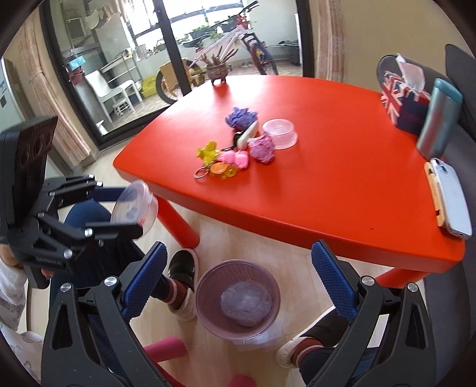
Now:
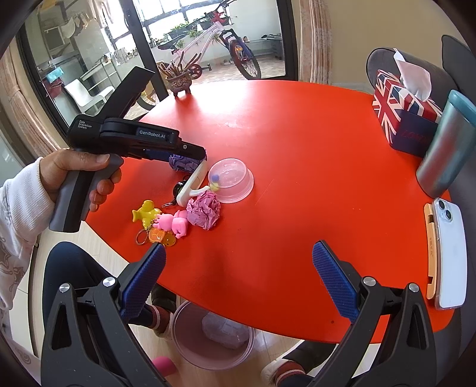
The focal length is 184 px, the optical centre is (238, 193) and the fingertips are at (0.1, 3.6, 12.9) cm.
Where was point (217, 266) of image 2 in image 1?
[275, 188]
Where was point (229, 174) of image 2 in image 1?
[280, 126]
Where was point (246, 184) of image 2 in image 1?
[292, 136]
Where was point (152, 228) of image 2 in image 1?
[215, 163]
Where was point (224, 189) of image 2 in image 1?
[277, 137]
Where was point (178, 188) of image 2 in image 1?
[237, 136]
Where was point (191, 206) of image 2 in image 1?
[254, 143]
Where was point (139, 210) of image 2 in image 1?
[203, 149]
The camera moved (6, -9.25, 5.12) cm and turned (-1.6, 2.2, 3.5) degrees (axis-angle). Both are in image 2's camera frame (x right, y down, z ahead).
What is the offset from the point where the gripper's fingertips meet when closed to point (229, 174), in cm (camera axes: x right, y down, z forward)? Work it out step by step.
Match in image 1: (280, 126)
Lens distortion: too large to triangulate
Depth ≈ 22.4 cm
Right of the camera = (x − centre x) × depth ÷ focal length = (229 − 238) × 22.4 ÷ 184 = -1.1 cm
Down from the camera = (y − centre y) × depth ÷ focal length = (174 − 193) × 22.4 ÷ 184 = -2.3 cm
From the fingertips = (right, down, depth) − fingertips = (-1.1, -2.3, 22.4) − (0.1, 3.6, 12.9) = (-1.2, -5.9, 9.5) cm
Between the fingers? no
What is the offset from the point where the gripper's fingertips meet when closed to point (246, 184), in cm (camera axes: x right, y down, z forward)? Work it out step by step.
Match in image 1: (292, 136)
Lens distortion: too large to triangulate
Depth ≈ 22.2 cm
Right of the camera = (x − centre x) × depth ÷ focal length = (246 − 238) × 22.2 ÷ 184 = 1.0 cm
Down from the camera = (y − centre y) × depth ÷ focal length = (184 − 193) × 22.2 ÷ 184 = -1.1 cm
From the fingertips = (right, down, depth) − fingertips = (1.0, -1.1, 22.2) − (0.1, 3.6, 12.9) = (0.9, -4.7, 9.3) cm
Between the fingers? no
